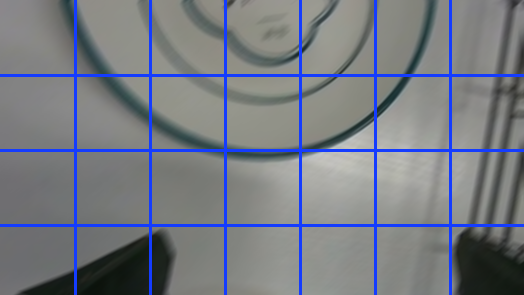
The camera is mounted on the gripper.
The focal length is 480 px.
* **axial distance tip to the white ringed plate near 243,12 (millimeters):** 162
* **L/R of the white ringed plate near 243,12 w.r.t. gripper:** left
